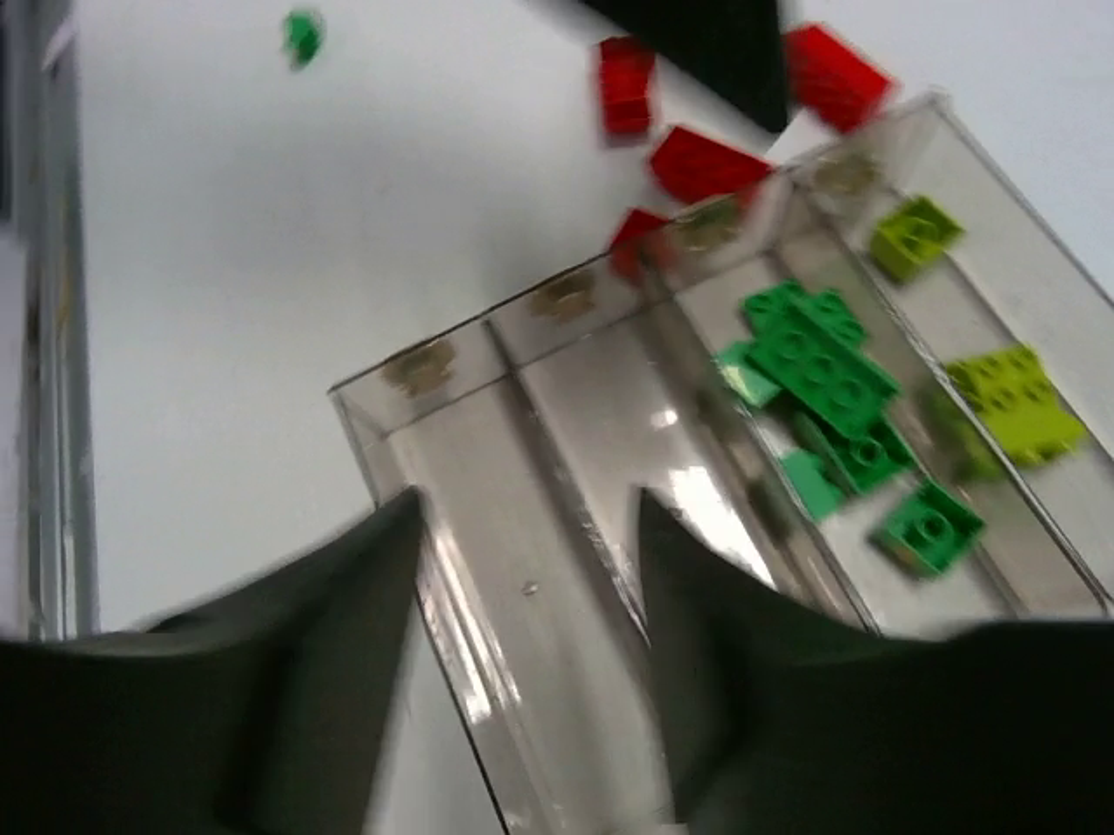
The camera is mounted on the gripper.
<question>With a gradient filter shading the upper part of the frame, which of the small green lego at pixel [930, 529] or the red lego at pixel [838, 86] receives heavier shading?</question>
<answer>the red lego</answer>
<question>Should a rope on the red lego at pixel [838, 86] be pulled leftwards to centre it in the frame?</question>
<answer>yes</answer>
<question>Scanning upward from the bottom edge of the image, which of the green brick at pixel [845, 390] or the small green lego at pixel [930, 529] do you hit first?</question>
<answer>the small green lego</answer>
